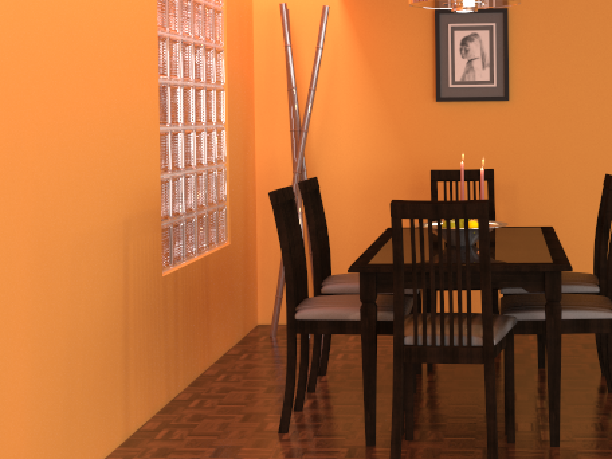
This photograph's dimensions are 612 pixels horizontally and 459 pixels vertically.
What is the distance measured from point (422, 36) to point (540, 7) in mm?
600

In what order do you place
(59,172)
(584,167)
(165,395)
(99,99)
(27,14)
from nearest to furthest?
1. (27,14)
2. (59,172)
3. (99,99)
4. (165,395)
5. (584,167)

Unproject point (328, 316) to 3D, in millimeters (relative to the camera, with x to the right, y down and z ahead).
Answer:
(75, 282, 3940)

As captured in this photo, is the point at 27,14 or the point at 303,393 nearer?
the point at 27,14

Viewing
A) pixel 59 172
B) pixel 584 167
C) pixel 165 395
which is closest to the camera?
pixel 59 172

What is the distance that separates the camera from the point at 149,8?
422 centimetres

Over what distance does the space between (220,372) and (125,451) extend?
1.15 metres

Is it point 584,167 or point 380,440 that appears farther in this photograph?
point 584,167

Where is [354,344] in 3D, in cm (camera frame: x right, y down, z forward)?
(23, 52, 549)

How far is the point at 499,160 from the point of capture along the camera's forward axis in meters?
5.82

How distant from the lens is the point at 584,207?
577 centimetres

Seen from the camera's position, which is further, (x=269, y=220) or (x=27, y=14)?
(x=269, y=220)

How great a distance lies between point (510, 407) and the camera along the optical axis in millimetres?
3767

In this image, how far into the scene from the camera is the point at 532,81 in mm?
5755

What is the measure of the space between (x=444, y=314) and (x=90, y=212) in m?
1.12

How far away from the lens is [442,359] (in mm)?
3444

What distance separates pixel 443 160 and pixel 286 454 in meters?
2.45

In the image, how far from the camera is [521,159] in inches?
228

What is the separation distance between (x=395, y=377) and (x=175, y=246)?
1.42 meters

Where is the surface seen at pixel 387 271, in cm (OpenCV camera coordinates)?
(25, 13, 371)

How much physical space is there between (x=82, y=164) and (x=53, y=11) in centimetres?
48

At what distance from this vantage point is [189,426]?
4149mm

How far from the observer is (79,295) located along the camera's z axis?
3569 mm
